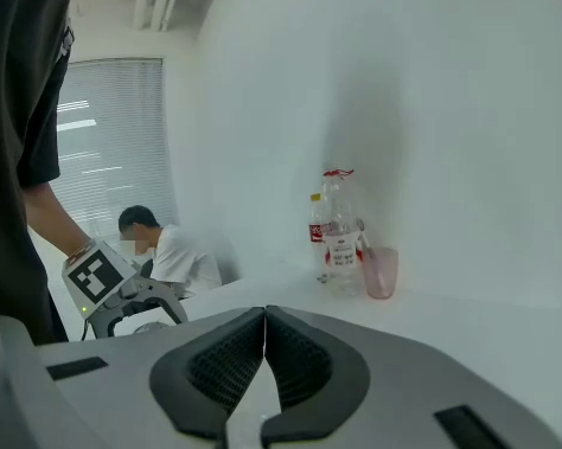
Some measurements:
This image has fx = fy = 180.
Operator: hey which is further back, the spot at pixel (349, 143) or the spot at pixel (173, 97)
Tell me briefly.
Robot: The spot at pixel (173, 97) lies farther out.
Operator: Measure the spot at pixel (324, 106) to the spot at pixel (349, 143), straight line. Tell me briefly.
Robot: About 12.7 centimeters.
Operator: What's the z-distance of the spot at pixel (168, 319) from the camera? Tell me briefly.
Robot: Roughly 37.5 centimeters.
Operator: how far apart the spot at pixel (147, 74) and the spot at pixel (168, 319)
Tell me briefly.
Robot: Roughly 179.5 centimeters in a straight line.
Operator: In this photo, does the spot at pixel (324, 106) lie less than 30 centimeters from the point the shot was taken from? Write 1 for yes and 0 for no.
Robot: 0
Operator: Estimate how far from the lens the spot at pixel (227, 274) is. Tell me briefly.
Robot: It's about 112.1 centimeters away.
